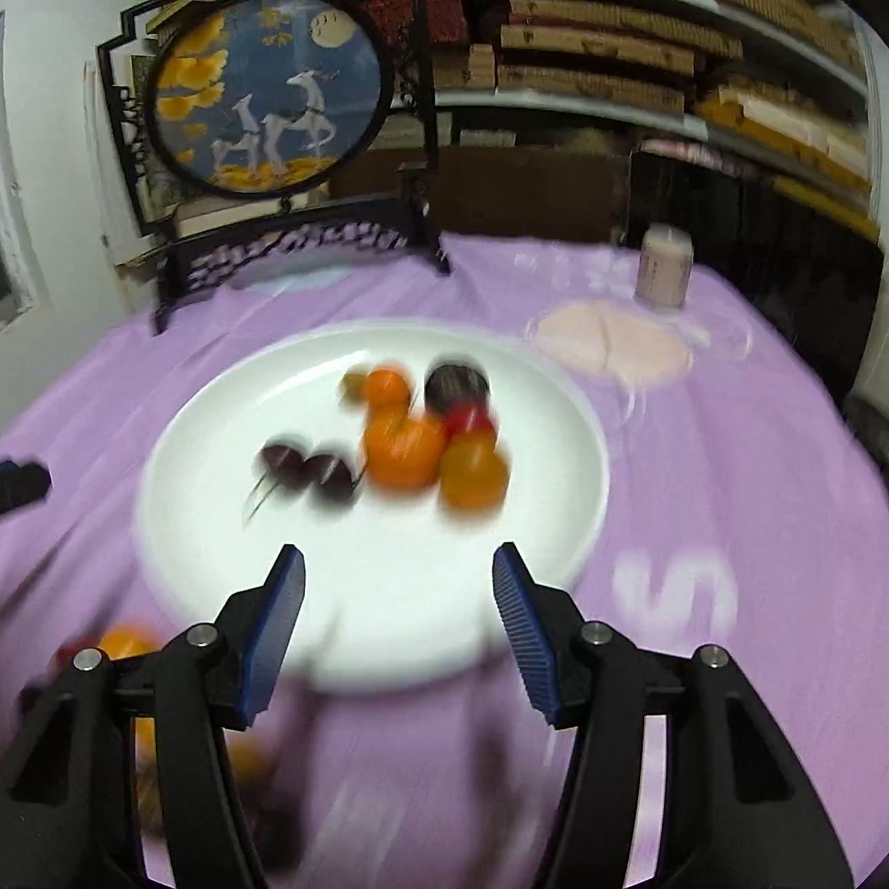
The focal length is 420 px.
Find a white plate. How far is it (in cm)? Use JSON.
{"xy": [398, 606], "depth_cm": 17.7}
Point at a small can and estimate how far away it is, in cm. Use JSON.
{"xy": [667, 248], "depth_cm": 35.7}
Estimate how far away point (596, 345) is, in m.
0.340
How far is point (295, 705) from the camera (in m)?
0.150
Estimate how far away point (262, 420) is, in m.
0.276
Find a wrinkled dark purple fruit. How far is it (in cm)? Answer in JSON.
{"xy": [325, 470], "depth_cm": 21.1}
